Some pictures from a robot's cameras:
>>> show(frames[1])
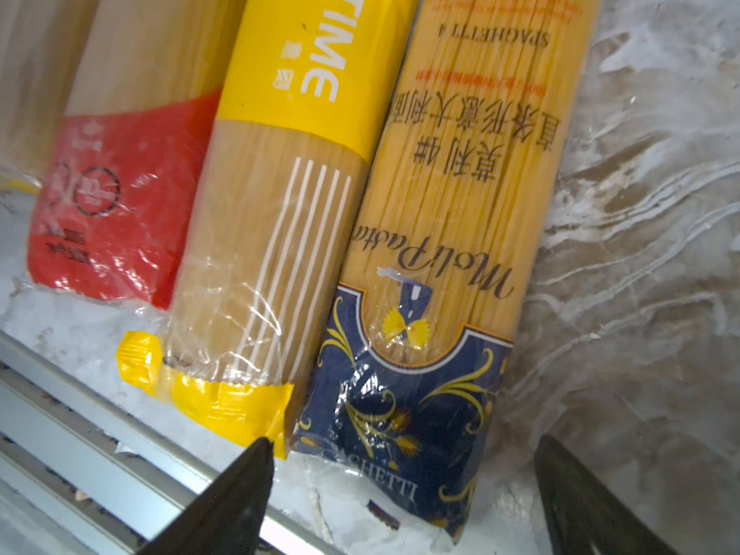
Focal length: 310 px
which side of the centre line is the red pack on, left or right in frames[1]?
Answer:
left
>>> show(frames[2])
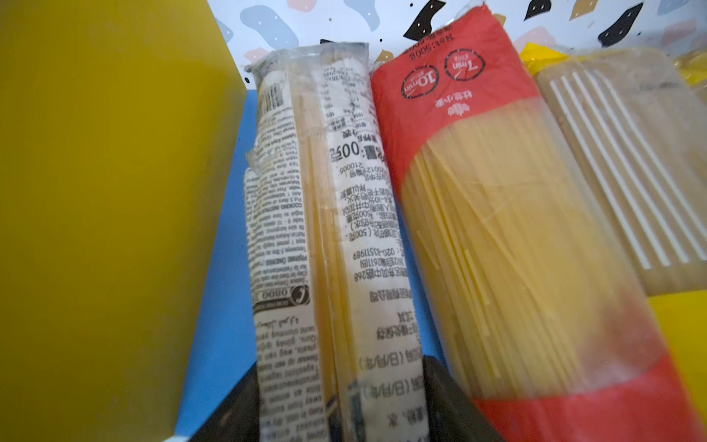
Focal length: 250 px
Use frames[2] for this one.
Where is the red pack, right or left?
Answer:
right
